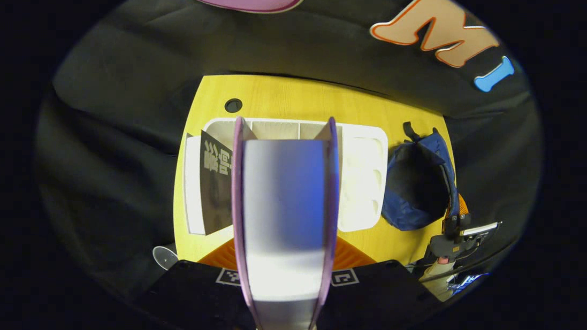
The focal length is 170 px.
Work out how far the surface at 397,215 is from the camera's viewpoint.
approximately 0.470m
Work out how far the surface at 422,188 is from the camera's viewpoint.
approximately 0.403m
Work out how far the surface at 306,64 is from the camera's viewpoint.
approximately 0.364m
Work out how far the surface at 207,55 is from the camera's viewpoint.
approximately 0.300m
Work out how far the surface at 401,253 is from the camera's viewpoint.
approximately 0.493m
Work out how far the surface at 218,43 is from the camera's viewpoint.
approximately 0.255m
